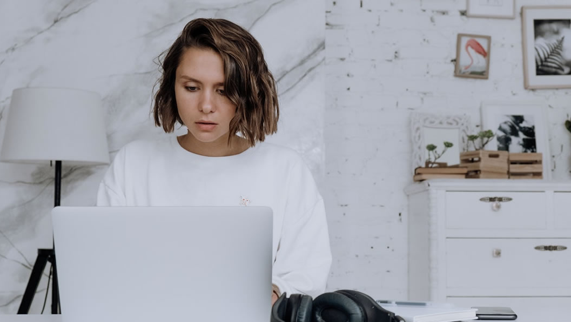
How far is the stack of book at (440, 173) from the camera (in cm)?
262.9
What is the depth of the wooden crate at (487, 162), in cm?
262.3
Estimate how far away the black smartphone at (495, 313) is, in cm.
114.2
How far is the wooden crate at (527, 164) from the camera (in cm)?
266.6
